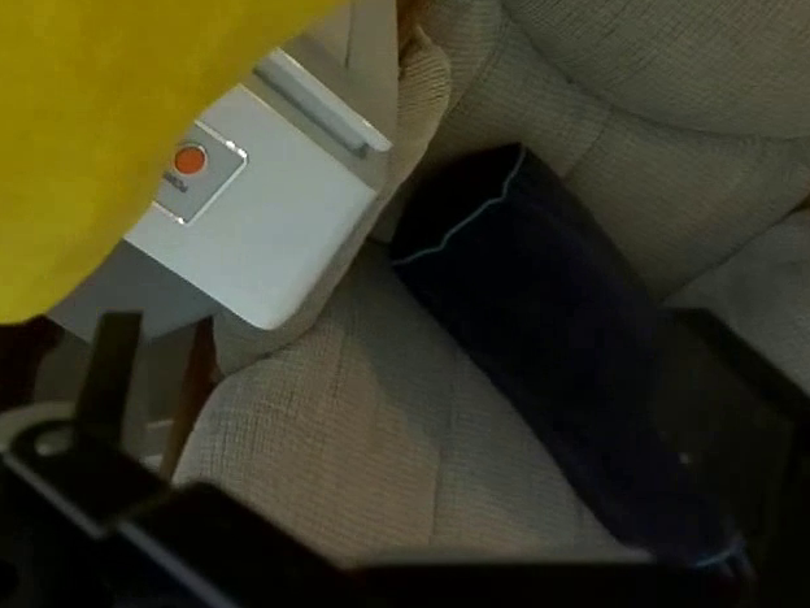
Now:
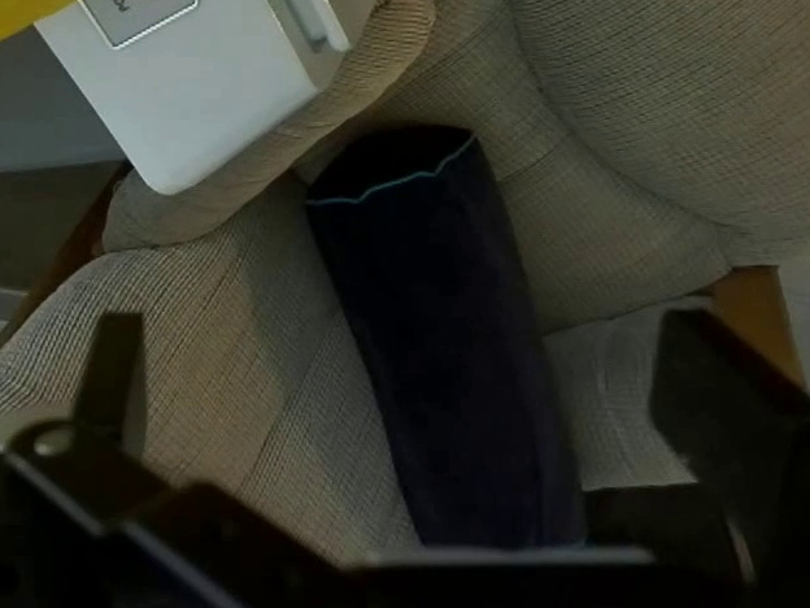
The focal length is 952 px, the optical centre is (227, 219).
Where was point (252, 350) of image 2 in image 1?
[393, 417]
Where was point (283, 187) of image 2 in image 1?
[365, 255]
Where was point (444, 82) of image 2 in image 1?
[478, 108]
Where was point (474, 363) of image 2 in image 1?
[608, 358]
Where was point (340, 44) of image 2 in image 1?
[382, 145]
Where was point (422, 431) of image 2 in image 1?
[583, 439]
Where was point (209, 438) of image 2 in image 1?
[384, 515]
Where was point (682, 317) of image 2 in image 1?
on the gripper
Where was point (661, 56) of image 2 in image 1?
[672, 13]
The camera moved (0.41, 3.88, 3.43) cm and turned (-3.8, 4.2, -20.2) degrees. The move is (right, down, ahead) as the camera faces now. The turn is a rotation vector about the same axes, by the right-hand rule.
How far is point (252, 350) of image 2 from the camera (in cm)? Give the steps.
In image 1: (393, 417)
Lens distortion: small
Corrected for the turn = (393, 417) rotated by (3.8, -4.2, 20.2) degrees = (256, 384)
Parallax in y = 384 - 350 = 34 px
Pixels from centre = 384 - 219 = 165 px
Depth = (focal length * move down - pixels from centre * move ahead) / parallax = (952 * 3.88 - 165 * 3.43) / 34 = (3693.76 - 565.95) / 34 = 3127.81 / 34 = 92.0 cm
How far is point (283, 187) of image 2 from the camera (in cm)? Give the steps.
In image 1: (365, 255)
Lens distortion: small
Corrected for the turn = (365, 255) rotated by (3.8, -4.2, 20.2) degrees = (286, 226)
Parallax in y = 226 - 187 = 39 px
Pixels from centre = 226 - 219 = 7 px
Depth = (focal length * move down - pixels from centre * move ahead) / parallax = (952 * 3.88 - 7 * 3.43) / 39 = (3693.76 - 24.01) / 39 = 3669.75 / 39 = 94.1 cm
